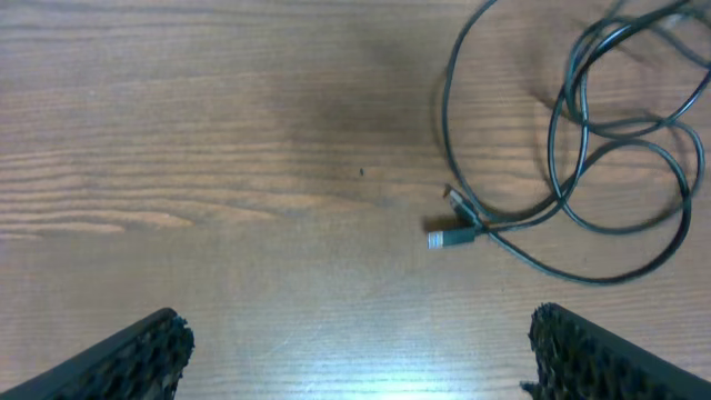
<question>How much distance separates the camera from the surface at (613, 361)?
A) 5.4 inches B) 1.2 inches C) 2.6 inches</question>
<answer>C</answer>
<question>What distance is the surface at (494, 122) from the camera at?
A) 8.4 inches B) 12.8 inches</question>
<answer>B</answer>
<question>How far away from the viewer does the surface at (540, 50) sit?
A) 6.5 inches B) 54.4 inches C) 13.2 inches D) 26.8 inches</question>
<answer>C</answer>
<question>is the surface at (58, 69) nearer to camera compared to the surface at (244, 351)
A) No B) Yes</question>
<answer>A</answer>
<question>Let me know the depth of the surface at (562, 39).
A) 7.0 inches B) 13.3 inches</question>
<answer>B</answer>
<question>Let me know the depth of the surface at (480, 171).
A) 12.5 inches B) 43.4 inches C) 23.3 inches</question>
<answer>A</answer>
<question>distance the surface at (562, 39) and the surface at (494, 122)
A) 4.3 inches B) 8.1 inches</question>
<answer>A</answer>
